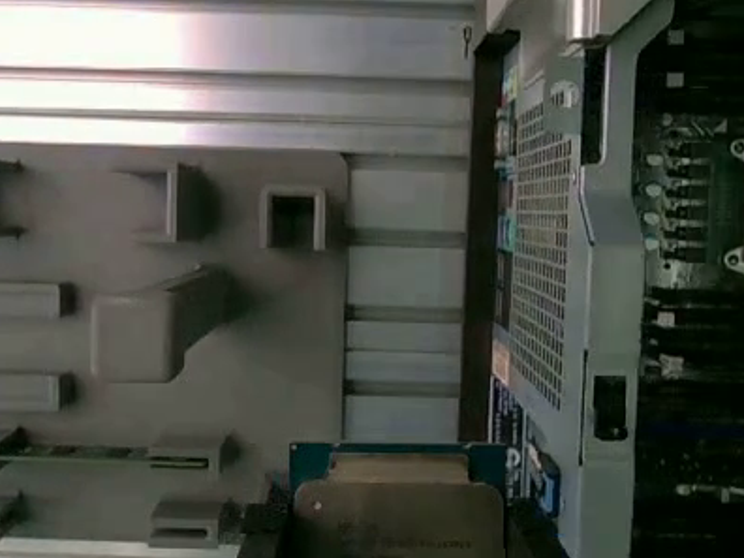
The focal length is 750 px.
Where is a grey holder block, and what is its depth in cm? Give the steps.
Position in the image: (143, 331)
Endpoints: (149, 290), (174, 377)
Size in the image = sqrt((174 - 149)**2 + (377 - 290)**2) = 91 px
Actual size ~ 3.0 cm
Distance = focal length * actual size / size in the image = 750 * 3.0 / 91 = 24.7 cm
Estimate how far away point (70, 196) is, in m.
0.387
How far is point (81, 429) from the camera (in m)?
0.390
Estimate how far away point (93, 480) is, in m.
0.391
